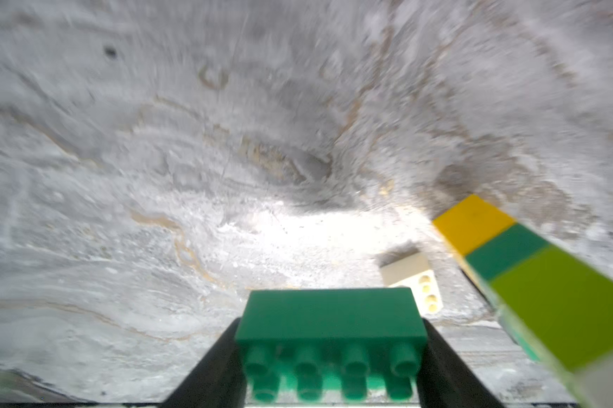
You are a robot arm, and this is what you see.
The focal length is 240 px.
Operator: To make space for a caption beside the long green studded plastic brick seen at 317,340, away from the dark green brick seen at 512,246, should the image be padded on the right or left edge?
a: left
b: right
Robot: a: left
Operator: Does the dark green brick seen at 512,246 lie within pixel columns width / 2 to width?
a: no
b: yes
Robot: b: yes
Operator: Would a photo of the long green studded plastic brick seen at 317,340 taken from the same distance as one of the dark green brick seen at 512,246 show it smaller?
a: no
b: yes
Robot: a: no
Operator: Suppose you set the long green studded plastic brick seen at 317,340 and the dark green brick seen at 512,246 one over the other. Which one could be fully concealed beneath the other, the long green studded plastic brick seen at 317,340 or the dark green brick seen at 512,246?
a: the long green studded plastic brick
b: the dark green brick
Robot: b: the dark green brick
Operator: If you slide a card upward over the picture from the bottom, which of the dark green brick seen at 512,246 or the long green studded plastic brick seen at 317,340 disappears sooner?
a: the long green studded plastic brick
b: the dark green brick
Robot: a: the long green studded plastic brick
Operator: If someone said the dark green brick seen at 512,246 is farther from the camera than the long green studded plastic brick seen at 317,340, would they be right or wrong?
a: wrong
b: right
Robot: b: right
